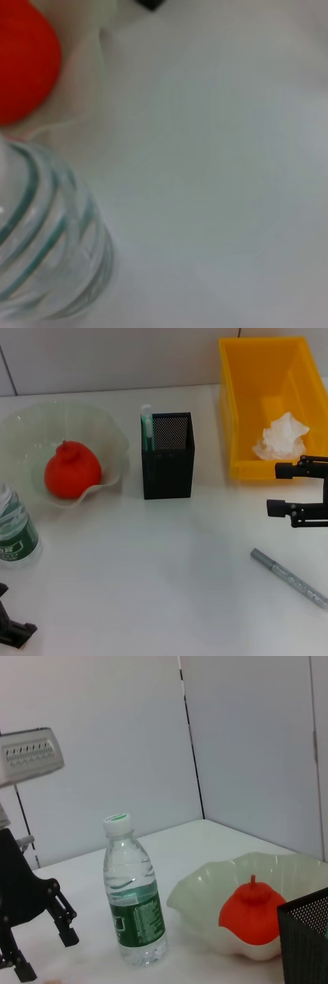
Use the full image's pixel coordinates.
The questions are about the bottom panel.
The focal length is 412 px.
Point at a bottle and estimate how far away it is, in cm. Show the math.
Pixel: (132, 891)
Edge pixels: (115, 815), (148, 964)
Size in the image = sqrt((148 - 115)**2 + (964 - 815)**2) = 153 px
Real size ~ 18.0 cm
Depth = focal length * real size / size in the image = 412 * 18.0 / 153 = 48.5 cm
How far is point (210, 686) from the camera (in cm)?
83.1
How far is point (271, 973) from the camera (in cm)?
44.1
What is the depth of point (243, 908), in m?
0.468
